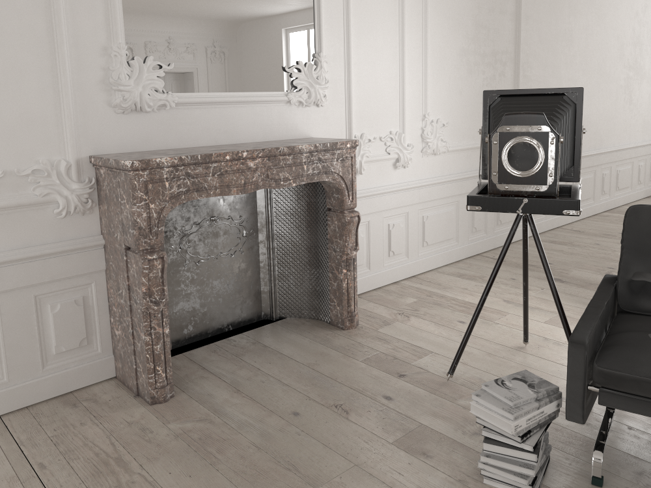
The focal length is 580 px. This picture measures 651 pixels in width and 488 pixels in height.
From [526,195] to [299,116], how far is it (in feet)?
5.65

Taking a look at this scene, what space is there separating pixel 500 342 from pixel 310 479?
1690 millimetres

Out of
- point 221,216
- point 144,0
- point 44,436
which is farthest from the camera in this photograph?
point 221,216

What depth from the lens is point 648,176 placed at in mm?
8184

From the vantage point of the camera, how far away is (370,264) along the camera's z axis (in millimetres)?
4545

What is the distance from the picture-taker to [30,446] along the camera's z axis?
8.70 feet

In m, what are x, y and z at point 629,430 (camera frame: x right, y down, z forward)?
(1.36, 0.83, 2.65)

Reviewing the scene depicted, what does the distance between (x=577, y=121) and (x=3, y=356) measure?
10.2ft

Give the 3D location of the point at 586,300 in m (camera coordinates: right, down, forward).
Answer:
(1.90, 0.41, 4.24)

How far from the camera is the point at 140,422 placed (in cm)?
282

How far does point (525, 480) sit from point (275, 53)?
275cm

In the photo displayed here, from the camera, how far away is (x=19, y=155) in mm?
2755

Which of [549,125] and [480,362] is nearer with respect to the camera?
[549,125]

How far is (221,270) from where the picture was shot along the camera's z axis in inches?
149

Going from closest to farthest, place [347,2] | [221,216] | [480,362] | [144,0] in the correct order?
[144,0]
[480,362]
[221,216]
[347,2]

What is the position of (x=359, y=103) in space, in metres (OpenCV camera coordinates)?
(0.25, -1.04, 4.20)

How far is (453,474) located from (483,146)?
169 centimetres

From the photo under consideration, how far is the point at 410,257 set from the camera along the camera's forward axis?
486cm

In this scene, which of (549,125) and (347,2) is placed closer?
(549,125)

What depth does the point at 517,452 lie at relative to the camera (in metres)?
2.21

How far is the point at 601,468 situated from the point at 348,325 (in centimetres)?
184

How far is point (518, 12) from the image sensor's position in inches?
212

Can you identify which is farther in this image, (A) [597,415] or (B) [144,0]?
(B) [144,0]
